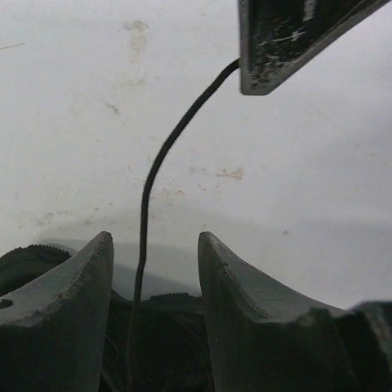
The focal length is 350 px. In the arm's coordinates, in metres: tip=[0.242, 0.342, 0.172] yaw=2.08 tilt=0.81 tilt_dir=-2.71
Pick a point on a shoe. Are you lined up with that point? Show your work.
Shoe: pixel (166, 335)
Spot straight below the gripper: (142, 202)
Gap right in the image ≈ 0.013 m
Gap up in the image ≈ -0.089 m
Image right, in the arm's axes = (cos(yaw), sin(yaw)) = (cos(2.08), sin(2.08)) = (-0.487, 0.873)
Image up, in the arm's axes = (-sin(yaw), cos(yaw)) = (-0.873, -0.487)
Move = gap right × image right + gap up × image up = 0.013 × (-0.487, 0.873) + (-0.089) × (-0.873, -0.487) = (0.071, 0.055) m
New position = tip + move = (0.242, 0.342) + (0.071, 0.055) = (0.313, 0.397) m
Length of the move = √(0.071² + 0.055²) = 0.090 m
Lined up (within 0.02 m)? 0.090 ≥ 0.02, so no
